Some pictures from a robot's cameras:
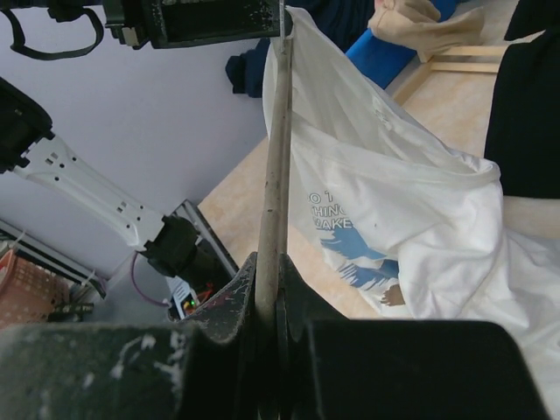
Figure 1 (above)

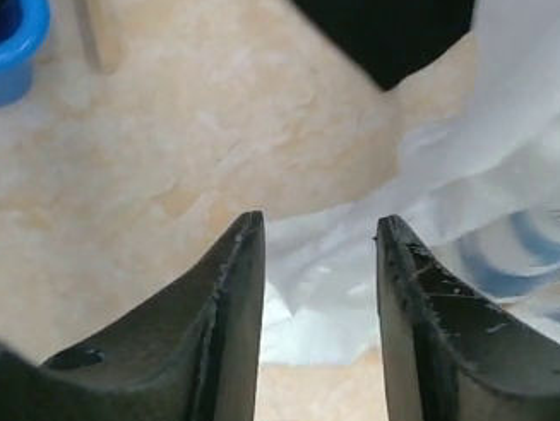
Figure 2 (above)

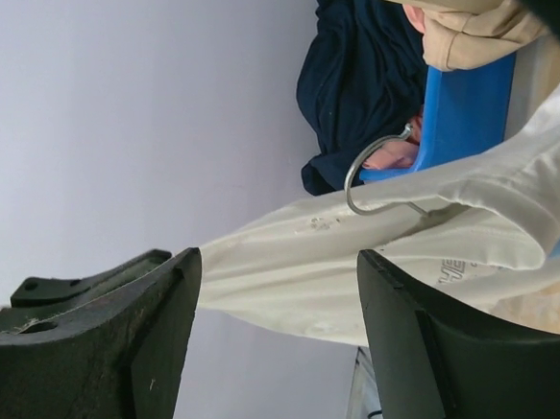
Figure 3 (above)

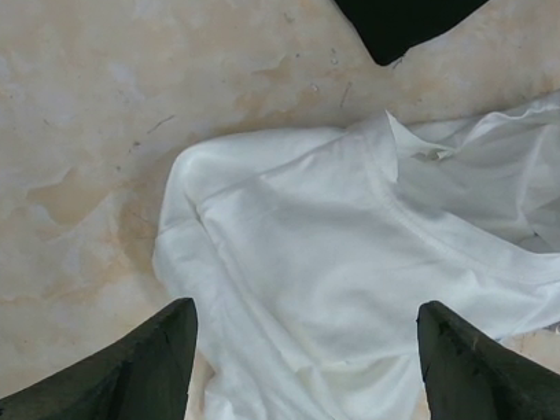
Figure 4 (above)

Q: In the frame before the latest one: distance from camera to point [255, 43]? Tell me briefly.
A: Seen from the camera, point [255, 43] lies at a depth of 0.663m.
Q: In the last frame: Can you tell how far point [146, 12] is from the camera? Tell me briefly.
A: Point [146, 12] lies at roughly 0.332m from the camera.
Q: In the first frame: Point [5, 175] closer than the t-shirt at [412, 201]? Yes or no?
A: no
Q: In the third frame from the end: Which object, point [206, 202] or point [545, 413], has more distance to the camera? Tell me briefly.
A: Of point [206, 202] and point [545, 413], the one sitting further away is point [206, 202].
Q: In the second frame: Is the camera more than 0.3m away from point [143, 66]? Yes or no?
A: yes
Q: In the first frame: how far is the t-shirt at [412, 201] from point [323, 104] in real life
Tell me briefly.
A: The vector from point [323, 104] to the t-shirt at [412, 201] has a length of 0.105m.
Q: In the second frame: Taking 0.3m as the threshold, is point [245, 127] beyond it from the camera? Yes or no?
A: yes
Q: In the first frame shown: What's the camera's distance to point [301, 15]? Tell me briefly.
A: Point [301, 15] has a depth from the camera of 0.221m.
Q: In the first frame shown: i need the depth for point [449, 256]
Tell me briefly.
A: The camera is separated from point [449, 256] by 0.276m.
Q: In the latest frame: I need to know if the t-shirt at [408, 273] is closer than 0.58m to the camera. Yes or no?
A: yes
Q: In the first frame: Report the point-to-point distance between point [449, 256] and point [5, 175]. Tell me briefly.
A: Straight-line distance, point [449, 256] to point [5, 175]: 0.801m.
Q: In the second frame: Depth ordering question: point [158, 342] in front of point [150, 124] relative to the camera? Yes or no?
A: yes
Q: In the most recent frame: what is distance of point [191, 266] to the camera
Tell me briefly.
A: Point [191, 266] appears at a camera distance of 0.281m.
